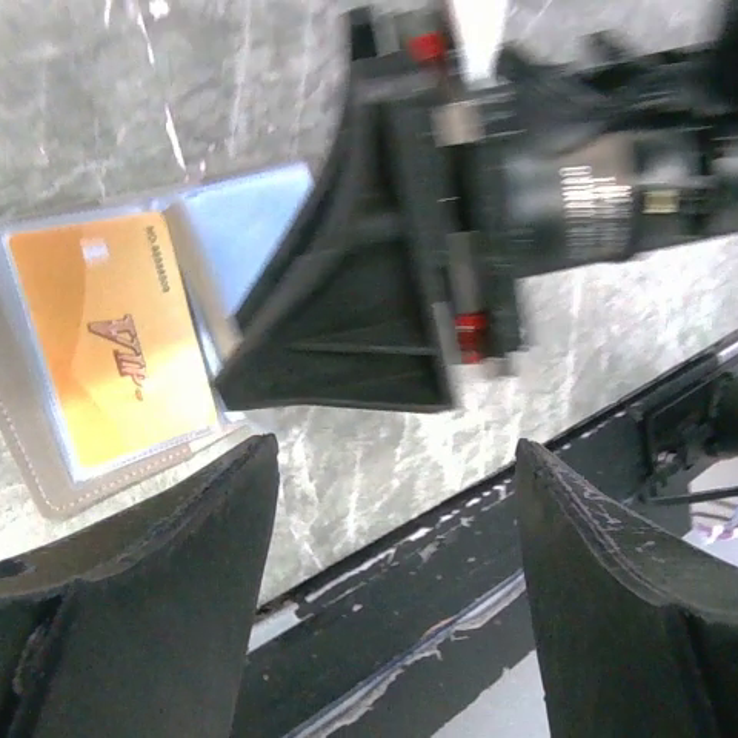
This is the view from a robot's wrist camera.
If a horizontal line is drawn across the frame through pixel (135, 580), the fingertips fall above it.
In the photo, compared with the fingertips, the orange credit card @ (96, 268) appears higher.
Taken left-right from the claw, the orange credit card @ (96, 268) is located 0.114 metres left.
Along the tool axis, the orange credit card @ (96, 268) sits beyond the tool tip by 0.100 metres.
